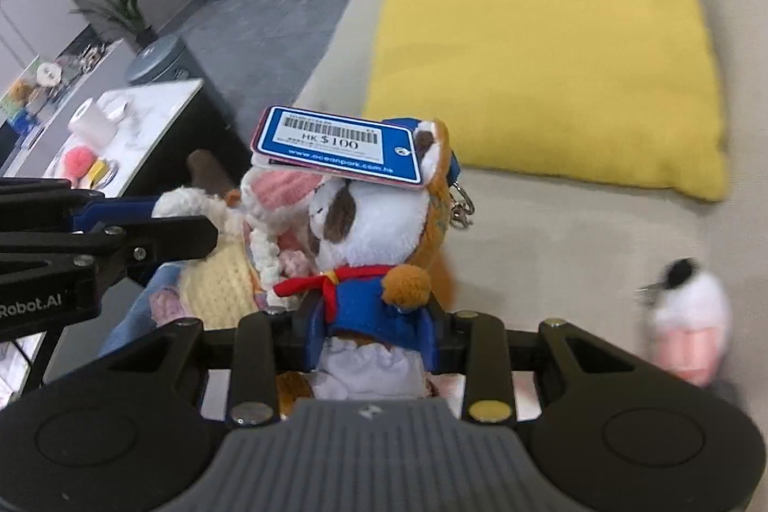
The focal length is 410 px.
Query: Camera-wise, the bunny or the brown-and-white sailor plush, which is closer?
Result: the brown-and-white sailor plush
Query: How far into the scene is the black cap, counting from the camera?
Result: around 0.243 m
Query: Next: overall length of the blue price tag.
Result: around 0.052 m
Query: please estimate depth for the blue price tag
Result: around 0.127 m
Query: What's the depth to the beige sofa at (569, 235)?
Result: around 0.353 m
